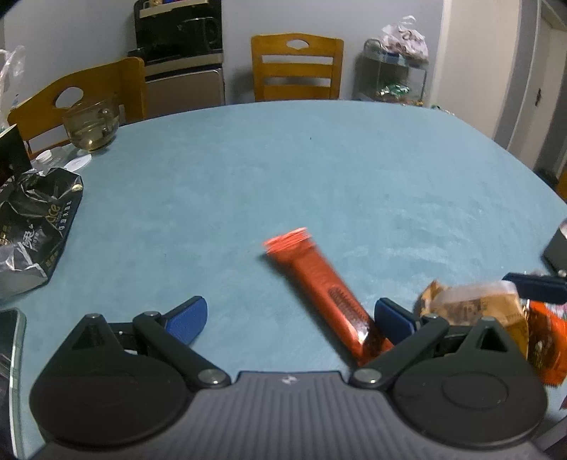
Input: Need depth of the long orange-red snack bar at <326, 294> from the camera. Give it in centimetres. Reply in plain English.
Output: About 15.7 cm.
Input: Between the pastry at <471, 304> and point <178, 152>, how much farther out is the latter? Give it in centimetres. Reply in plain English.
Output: Depth difference is 20.4 cm.
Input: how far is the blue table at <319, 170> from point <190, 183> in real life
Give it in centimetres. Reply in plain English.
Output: Somewhere around 14.5 cm.
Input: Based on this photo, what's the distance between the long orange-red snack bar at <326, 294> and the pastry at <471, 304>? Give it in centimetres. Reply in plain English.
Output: About 9.5 cm apart.
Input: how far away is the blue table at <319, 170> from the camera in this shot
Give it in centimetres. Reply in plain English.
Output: The blue table at <319, 170> sits about 29.2 cm away.
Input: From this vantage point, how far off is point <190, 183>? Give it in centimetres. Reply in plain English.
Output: Estimated at 27.3 cm.
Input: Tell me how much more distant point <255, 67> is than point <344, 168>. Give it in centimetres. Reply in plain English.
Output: Around 73.6 cm, I think.
